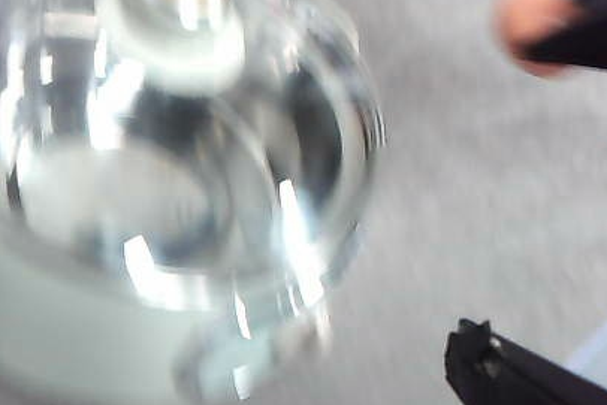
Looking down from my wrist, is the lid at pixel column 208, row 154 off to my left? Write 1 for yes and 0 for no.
1

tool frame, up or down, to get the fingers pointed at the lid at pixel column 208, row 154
down

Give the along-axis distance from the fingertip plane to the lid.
about 32.6 cm

